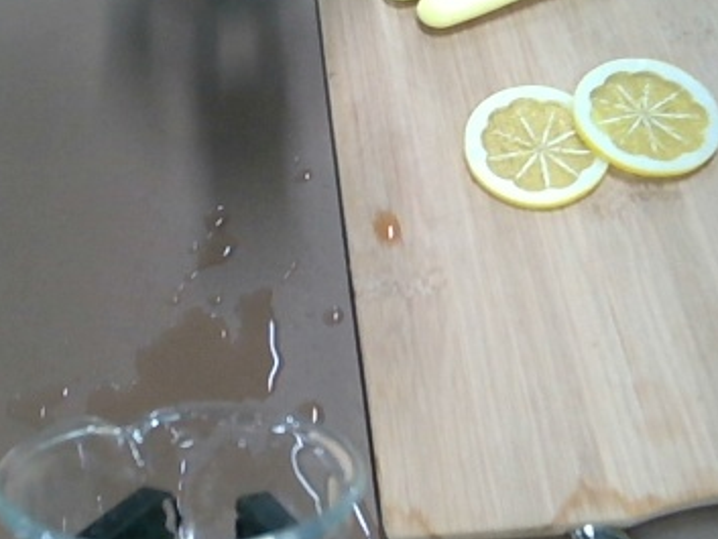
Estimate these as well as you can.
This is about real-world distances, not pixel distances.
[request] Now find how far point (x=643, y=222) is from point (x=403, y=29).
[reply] 5.5 inches
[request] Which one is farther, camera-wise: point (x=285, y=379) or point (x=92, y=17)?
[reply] Point (x=92, y=17)
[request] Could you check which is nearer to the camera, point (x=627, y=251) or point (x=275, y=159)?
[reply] Point (x=627, y=251)
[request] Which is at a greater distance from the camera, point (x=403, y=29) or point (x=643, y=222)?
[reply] Point (x=403, y=29)
